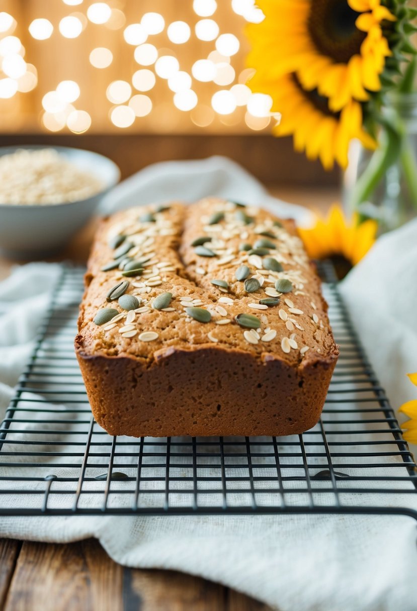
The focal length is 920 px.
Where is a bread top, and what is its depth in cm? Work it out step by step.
Location: (195, 285)
Opposite edges: (85, 276), (322, 298)
Apparent span = sqrt((322 - 85)^2 + (298 - 276)^2) = 238 px
True span: about 11.3 cm
Distance = focal length * true span / apparent span = 920 * 11.3 / 238 = 43.7 cm
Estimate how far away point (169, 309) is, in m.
0.411
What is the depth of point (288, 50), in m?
0.491
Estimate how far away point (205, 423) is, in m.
0.409
